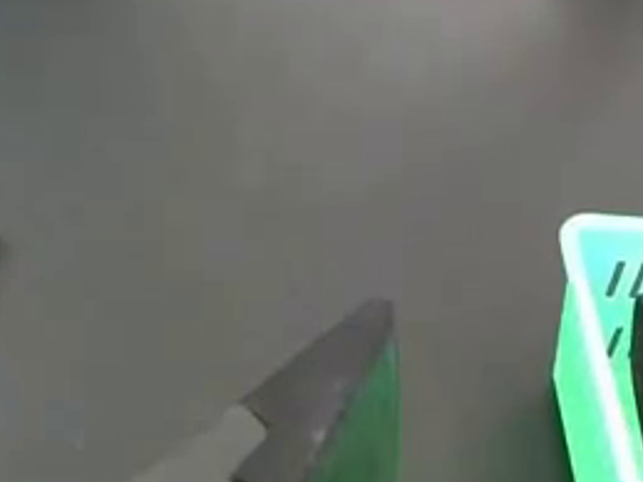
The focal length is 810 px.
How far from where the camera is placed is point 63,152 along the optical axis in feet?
0.960

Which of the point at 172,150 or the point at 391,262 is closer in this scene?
the point at 391,262

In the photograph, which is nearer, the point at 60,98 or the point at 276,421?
the point at 276,421

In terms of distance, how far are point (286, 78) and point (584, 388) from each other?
18.2cm

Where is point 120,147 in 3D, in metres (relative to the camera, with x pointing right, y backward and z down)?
(-0.069, -0.296, -0.033)

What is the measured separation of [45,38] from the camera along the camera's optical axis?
1.098 feet

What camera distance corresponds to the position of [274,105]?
1.038 ft

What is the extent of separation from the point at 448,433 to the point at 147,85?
0.177m

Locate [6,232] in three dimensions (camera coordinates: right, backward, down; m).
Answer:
(-0.096, -0.268, -0.003)

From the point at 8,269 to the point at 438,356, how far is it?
0.131 m

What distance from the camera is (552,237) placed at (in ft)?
0.917

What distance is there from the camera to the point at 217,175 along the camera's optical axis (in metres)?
0.290

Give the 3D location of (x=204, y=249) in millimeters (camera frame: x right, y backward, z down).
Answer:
(-36, -267, 3)

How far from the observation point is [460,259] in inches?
10.63

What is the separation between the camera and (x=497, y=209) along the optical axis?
0.939 feet

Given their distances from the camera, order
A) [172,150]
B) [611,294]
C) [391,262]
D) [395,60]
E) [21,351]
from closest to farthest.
[611,294] < [21,351] < [391,262] < [172,150] < [395,60]

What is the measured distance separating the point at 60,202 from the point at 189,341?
0.233ft

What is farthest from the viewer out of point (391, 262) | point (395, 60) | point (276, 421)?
point (395, 60)

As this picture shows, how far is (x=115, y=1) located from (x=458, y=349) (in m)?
0.215

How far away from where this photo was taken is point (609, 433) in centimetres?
17.1

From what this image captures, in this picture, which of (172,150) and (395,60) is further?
(395,60)

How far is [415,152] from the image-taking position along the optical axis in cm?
30.4

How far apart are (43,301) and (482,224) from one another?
0.466ft
